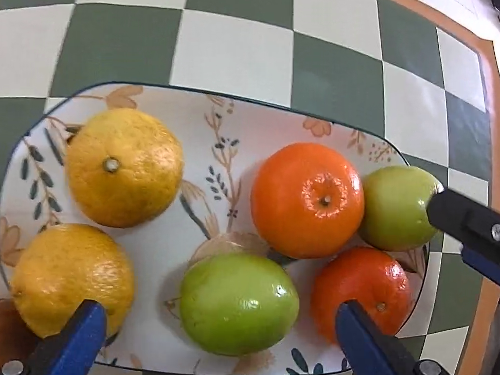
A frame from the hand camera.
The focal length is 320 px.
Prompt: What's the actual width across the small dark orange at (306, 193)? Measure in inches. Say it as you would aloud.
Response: two inches

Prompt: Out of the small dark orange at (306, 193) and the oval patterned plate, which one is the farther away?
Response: the oval patterned plate

